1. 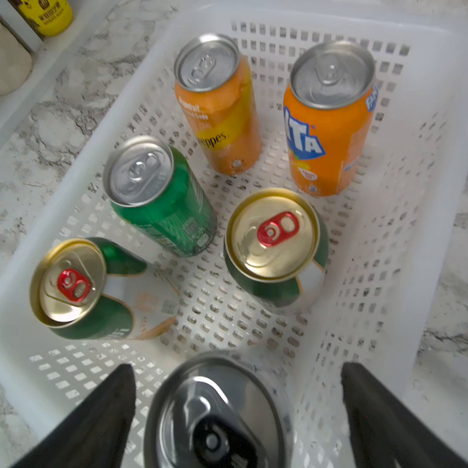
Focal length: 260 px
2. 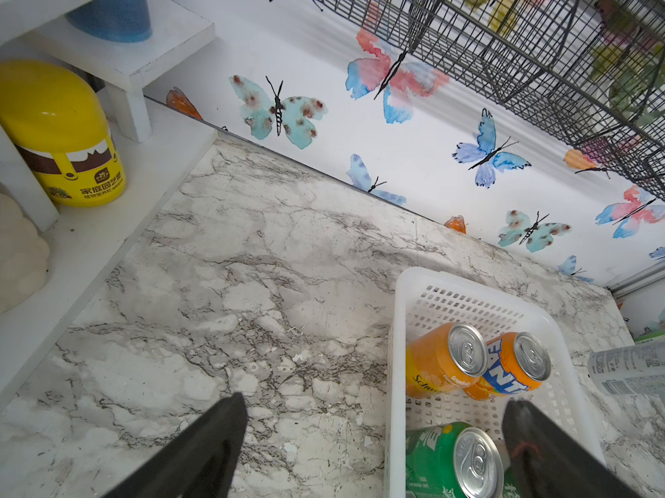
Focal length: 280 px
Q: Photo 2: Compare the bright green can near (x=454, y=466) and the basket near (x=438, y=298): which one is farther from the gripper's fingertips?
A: the basket
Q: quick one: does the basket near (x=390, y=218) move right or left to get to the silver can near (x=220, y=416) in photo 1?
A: left
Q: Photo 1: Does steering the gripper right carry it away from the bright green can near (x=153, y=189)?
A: yep
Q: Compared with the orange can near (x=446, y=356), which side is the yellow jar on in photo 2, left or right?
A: left
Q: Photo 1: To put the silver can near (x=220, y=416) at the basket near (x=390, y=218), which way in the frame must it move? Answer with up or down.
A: up
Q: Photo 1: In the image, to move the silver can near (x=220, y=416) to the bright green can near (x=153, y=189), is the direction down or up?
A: up
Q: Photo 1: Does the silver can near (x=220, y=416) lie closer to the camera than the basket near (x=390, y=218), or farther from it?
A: closer
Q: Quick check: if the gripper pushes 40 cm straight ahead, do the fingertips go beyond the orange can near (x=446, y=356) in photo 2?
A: yep
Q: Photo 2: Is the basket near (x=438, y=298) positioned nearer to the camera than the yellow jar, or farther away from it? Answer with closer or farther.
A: farther
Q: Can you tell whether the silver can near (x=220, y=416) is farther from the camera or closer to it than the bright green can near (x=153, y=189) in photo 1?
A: closer
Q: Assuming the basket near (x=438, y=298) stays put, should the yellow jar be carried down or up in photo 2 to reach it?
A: down
